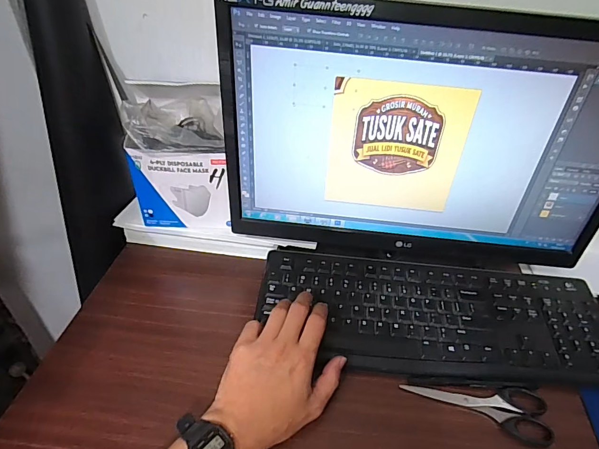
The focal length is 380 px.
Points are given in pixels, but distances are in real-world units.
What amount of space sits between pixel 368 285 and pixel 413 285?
0.06 metres

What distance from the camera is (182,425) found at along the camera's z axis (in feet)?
1.14

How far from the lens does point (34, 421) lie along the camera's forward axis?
365mm

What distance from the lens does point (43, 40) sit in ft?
1.43

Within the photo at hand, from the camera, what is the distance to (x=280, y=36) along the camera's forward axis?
34.8 centimetres

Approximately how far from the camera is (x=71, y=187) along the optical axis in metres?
0.52

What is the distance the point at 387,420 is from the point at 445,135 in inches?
11.93

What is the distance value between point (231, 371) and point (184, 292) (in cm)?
18.1

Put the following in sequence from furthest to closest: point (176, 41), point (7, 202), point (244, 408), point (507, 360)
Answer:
point (7, 202) > point (176, 41) > point (507, 360) > point (244, 408)

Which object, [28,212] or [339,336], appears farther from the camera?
[28,212]

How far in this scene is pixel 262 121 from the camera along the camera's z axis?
399mm

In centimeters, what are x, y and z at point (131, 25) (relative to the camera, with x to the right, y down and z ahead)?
(-20.1, -24.0, 46.3)

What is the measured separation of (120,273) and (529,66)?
20.89 inches

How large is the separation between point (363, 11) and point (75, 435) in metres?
0.47

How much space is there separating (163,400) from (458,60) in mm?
443

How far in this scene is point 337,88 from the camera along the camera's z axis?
1.209 feet

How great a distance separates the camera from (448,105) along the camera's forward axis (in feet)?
1.19

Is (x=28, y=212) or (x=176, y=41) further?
(x=28, y=212)

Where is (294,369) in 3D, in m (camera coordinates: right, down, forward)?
(-0.004, 0.137, 0.354)

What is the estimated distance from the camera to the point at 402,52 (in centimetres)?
34.2

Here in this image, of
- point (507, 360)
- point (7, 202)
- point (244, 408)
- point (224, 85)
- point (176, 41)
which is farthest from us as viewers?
point (7, 202)

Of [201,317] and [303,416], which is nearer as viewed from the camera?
[303,416]

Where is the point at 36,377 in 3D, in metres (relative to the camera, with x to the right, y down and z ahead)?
(-0.269, 0.157, 0.403)
